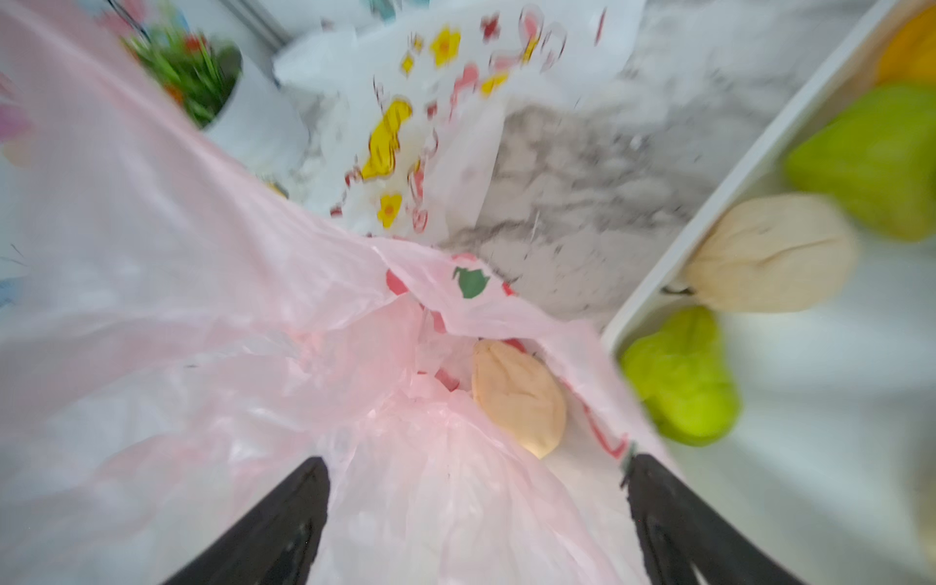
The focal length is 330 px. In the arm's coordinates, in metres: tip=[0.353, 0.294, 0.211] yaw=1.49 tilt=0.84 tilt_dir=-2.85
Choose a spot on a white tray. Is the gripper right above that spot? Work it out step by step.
White tray: at (817, 472)
Spot straight below the gripper: (555, 430)
Offset right in the image ≈ 0.160 m
Offset up in the image ≈ -0.019 m
Image right, in the arm's axes = (cos(yaw), sin(yaw)) = (cos(1.49), sin(1.49)) = (0.081, 0.997)
Image up, in the arm's axes = (-sin(yaw), cos(yaw)) = (-0.997, 0.081)
Move = offset right × image right + offset up × image up = 0.160 × (0.081, 0.997) + (-0.019) × (-0.997, 0.081) = (0.032, 0.158) m
New position = tip + move = (0.353, 0.294) + (0.032, 0.158) = (0.385, 0.452) m
Length of the move = √(0.032² + 0.158²) = 0.161 m
Lined up (within 0.02 m)? 0.161 ≥ 0.02, so no
